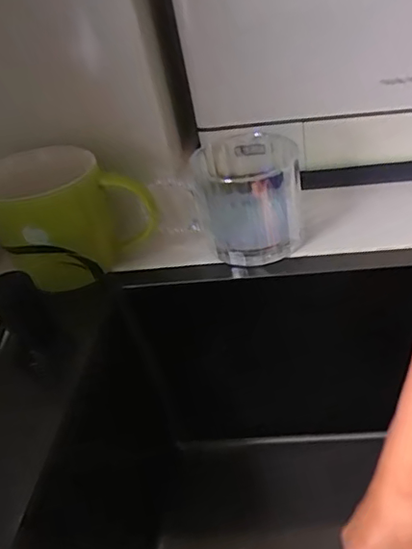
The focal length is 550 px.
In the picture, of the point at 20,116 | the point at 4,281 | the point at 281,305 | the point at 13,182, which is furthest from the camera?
the point at 20,116

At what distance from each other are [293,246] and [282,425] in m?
0.201

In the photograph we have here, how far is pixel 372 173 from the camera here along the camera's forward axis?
0.552 metres

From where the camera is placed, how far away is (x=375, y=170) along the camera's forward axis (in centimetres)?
55.0

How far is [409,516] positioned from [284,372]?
0.821 feet

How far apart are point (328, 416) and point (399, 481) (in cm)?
22.7

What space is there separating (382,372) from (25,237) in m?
0.357

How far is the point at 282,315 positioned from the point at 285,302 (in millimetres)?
15

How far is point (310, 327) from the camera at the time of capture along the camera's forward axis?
55.6 cm

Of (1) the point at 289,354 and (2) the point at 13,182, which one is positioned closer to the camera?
(2) the point at 13,182

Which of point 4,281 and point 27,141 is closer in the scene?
point 4,281

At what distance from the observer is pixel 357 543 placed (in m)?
0.355

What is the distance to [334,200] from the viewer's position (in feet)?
1.807

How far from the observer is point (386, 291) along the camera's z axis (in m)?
0.536

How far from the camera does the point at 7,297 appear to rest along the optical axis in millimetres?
392

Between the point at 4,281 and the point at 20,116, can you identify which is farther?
the point at 20,116

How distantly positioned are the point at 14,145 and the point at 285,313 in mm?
524

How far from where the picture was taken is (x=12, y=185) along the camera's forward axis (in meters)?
0.500

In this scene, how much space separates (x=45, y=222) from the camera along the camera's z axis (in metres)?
0.434

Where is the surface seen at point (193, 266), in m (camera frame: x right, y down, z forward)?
(-0.009, -0.005, 0.484)

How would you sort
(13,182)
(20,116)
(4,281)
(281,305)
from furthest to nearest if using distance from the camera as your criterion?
(20,116) > (281,305) > (13,182) > (4,281)

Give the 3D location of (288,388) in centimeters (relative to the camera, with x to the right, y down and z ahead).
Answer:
(8.6, 12.1, 56.2)

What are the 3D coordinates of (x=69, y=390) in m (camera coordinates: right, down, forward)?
(-0.096, 0.084, 0.397)
